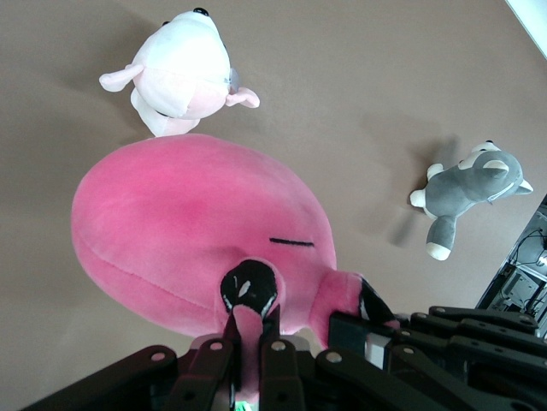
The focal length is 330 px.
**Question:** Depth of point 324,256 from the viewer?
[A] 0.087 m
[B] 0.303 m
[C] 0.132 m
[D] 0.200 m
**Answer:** D

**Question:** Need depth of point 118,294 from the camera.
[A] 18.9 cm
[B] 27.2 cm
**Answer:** A

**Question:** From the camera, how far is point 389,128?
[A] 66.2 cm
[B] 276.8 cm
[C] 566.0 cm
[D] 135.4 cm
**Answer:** A

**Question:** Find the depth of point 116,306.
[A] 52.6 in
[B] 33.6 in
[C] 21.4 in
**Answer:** C

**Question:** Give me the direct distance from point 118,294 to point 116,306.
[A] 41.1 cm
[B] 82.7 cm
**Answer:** A

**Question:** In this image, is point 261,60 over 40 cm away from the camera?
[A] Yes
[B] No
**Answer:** A

